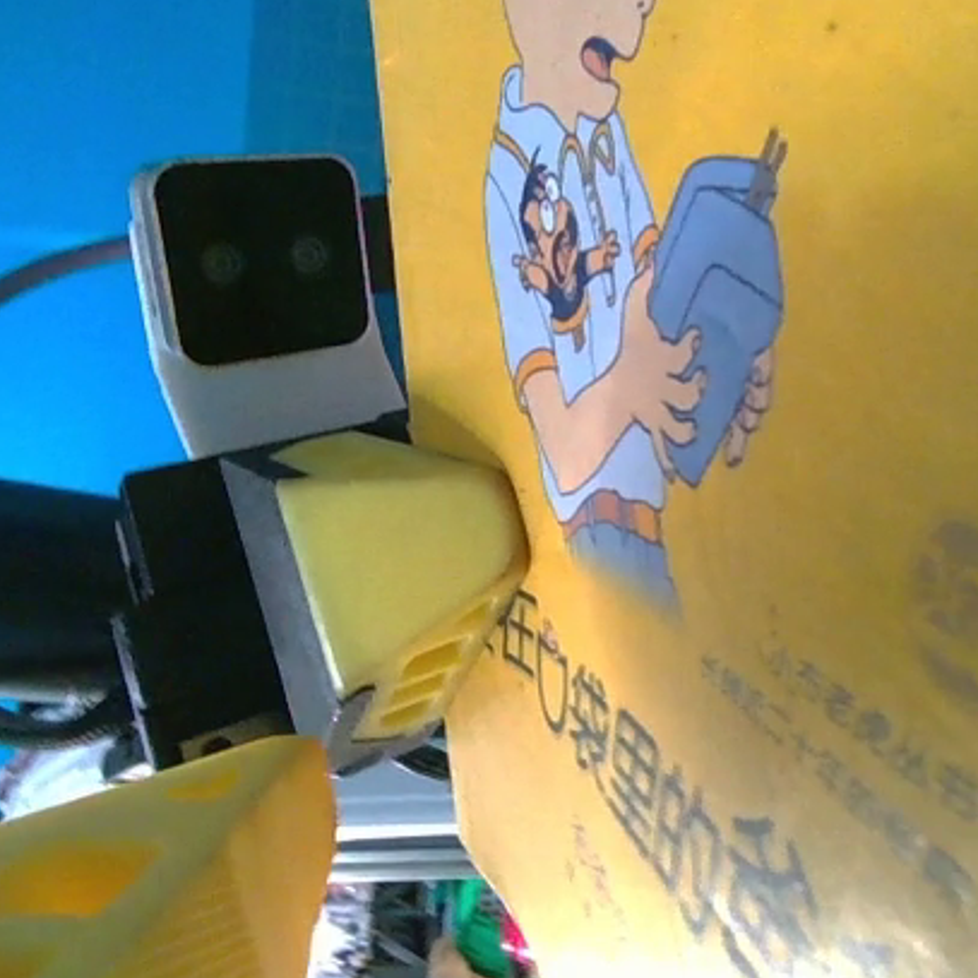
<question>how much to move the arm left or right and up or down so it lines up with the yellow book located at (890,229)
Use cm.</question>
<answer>1.8 cm right, then 5.6 cm up</answer>
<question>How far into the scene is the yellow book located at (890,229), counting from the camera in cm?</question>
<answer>6.6 cm</answer>
